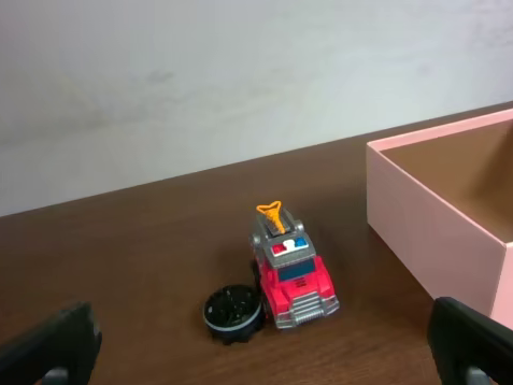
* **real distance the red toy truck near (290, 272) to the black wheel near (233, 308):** 6.4cm
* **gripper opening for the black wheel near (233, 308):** 5.2cm
